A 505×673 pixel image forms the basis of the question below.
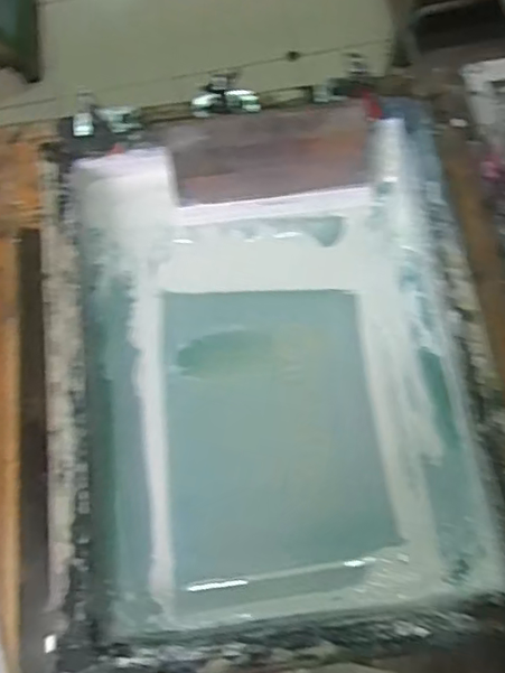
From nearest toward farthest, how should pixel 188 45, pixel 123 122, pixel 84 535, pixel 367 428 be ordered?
pixel 84 535
pixel 367 428
pixel 123 122
pixel 188 45

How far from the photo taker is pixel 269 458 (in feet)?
1.82

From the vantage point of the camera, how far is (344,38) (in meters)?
1.91

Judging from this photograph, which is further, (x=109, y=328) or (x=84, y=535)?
(x=109, y=328)

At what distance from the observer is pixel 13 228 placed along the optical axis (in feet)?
2.10

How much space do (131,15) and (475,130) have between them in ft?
5.15

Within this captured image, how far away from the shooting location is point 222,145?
1.952 feet

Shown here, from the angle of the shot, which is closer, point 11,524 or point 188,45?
point 11,524

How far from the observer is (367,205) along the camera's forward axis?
61.6 cm

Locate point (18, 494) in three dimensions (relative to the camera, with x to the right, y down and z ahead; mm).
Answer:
(-199, 135, 585)

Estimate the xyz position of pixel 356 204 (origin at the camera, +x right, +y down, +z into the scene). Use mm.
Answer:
(98, -124, 617)

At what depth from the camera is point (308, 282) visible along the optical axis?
605 millimetres

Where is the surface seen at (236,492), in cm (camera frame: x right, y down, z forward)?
(-1.2, 12.6, 54.5)

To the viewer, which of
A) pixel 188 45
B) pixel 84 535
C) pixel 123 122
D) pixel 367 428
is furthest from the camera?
pixel 188 45

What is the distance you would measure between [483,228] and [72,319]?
37.8cm

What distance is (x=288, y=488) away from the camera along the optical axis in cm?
54.6

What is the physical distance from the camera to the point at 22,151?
66.3 cm

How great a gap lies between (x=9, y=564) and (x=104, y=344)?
197 millimetres

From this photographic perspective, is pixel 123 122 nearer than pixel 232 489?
No

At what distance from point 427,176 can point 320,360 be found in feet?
0.62

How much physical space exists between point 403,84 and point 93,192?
33.1 cm

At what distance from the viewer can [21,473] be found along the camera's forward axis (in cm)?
58.9

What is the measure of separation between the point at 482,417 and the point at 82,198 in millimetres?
400
